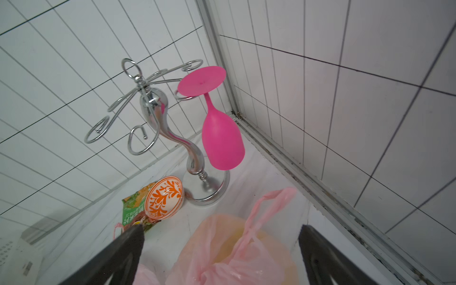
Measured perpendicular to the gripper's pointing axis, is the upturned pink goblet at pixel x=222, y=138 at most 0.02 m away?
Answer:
no
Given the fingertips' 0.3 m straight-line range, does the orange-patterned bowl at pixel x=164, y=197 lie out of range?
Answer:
yes
